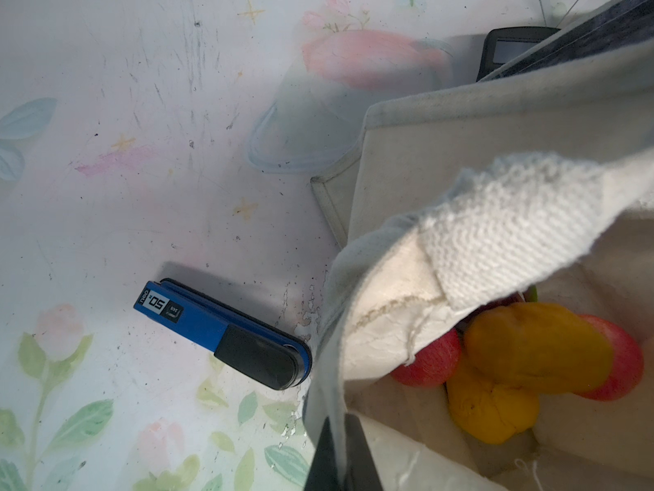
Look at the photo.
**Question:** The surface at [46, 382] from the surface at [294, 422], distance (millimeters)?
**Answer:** 216 mm.

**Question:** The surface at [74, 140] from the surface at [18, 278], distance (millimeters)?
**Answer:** 131 mm.

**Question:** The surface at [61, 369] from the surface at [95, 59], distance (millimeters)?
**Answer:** 287 mm.

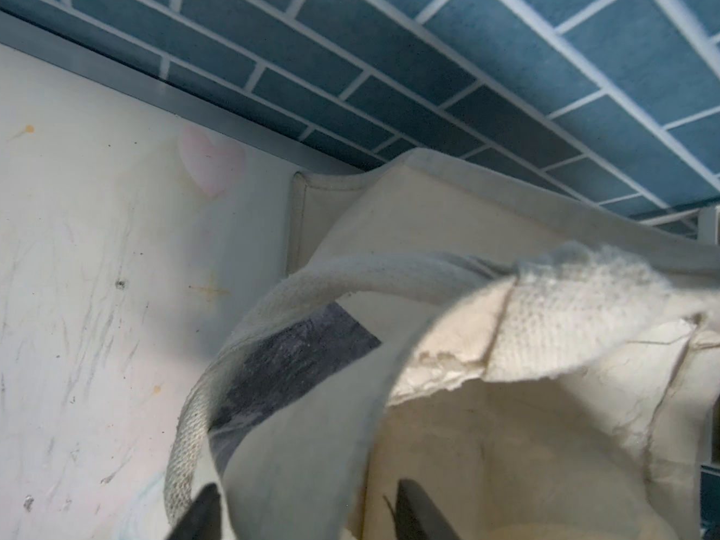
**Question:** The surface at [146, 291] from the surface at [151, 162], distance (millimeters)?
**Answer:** 89 mm.

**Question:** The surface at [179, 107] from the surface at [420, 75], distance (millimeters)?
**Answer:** 183 mm.

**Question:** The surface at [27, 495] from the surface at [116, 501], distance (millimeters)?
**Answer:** 50 mm.

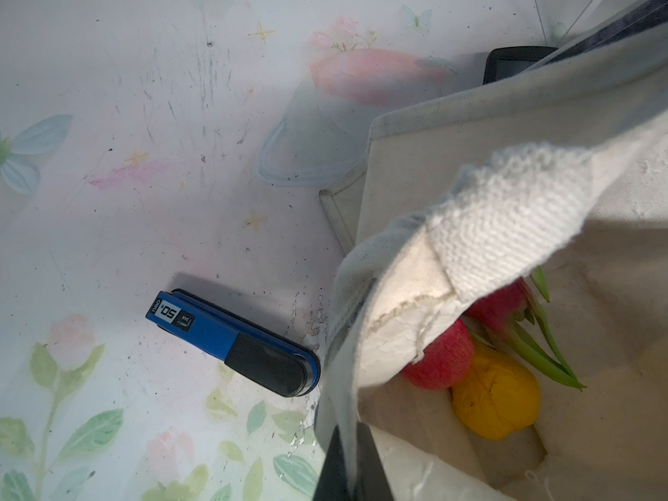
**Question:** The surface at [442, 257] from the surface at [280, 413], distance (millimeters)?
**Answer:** 235 mm.

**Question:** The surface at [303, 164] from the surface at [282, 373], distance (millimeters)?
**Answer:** 200 mm.

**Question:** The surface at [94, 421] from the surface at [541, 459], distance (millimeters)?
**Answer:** 372 mm.

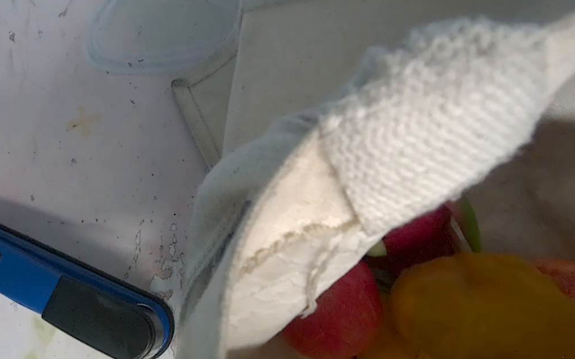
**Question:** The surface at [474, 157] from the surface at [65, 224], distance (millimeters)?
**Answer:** 258 mm.

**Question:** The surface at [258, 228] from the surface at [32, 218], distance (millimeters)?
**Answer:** 236 mm.

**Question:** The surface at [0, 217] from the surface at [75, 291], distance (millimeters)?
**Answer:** 96 mm.

